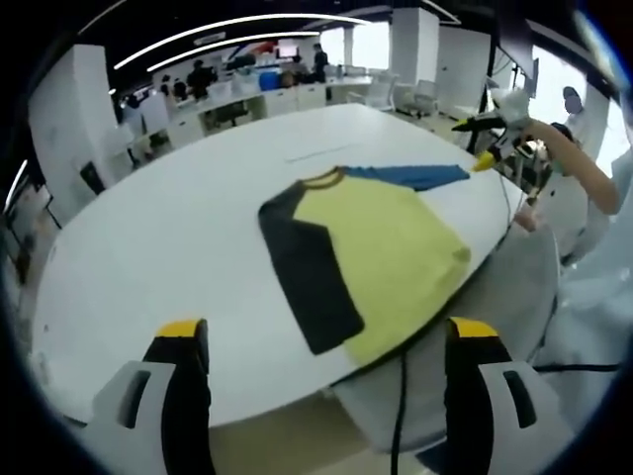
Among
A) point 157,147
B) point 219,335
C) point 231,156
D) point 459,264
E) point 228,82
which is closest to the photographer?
point 219,335

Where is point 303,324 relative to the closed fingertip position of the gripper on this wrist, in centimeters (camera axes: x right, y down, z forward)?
(-3.0, 8.4, 16.5)

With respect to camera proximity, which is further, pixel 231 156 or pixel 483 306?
pixel 231 156

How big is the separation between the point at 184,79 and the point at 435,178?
6.808 meters

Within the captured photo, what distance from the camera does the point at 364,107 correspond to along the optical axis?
45.65 inches

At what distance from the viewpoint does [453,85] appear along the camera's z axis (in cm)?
326.3

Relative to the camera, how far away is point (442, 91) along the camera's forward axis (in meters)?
3.616

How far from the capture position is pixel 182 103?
352.6 cm

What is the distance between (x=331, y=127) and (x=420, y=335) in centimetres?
87.4

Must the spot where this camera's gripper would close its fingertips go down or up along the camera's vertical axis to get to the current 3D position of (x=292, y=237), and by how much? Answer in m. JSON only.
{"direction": "up", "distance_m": 0.042}

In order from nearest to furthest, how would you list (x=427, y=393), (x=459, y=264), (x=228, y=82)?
(x=427, y=393), (x=459, y=264), (x=228, y=82)

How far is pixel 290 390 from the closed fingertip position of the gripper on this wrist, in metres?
0.192

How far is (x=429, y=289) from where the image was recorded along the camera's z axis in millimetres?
316

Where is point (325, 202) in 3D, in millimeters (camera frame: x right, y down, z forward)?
(2, -70, 480)

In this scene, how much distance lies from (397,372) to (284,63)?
19.295 ft

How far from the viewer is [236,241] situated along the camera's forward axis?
40.6 cm

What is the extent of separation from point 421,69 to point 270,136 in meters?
4.194

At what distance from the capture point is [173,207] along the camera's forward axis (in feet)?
1.651

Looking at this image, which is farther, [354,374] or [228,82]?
[228,82]

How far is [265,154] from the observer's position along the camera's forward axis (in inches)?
26.84

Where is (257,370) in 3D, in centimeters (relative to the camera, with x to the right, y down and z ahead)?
(-9.5, 19.4, 23.8)

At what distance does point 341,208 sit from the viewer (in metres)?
0.464

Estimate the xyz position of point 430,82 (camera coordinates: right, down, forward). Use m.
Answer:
(1.907, -2.711, 2.714)

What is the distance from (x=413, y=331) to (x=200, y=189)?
653 mm

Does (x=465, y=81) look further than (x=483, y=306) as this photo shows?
Yes

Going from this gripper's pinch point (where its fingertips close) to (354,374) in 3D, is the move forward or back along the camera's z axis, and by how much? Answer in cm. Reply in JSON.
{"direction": "forward", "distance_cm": 11.3}

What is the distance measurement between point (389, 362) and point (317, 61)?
16.799ft
